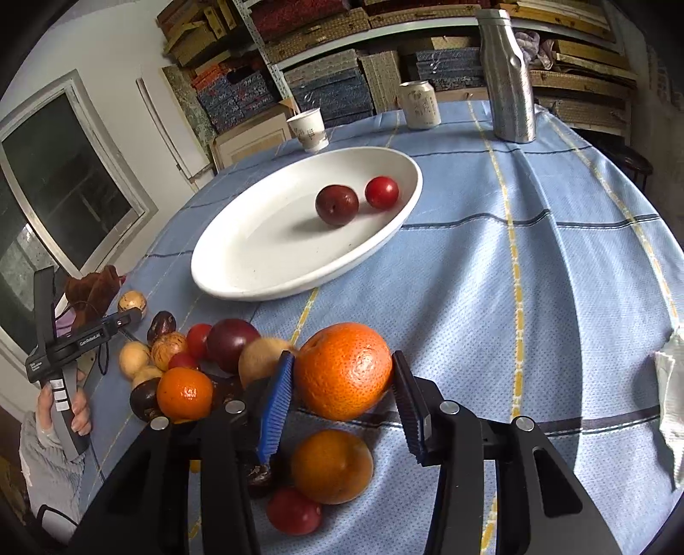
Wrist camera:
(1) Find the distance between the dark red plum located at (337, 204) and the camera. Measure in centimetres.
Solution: Approximately 22.0 centimetres
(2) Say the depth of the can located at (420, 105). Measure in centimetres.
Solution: Approximately 35.0 centimetres
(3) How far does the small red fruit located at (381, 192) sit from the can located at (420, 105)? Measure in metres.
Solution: Approximately 0.277 metres
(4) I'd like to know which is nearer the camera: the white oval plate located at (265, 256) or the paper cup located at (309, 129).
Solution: The white oval plate
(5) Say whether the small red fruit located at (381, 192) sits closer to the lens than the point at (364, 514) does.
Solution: No
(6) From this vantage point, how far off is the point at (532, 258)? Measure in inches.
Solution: Approximately 6.0 inches
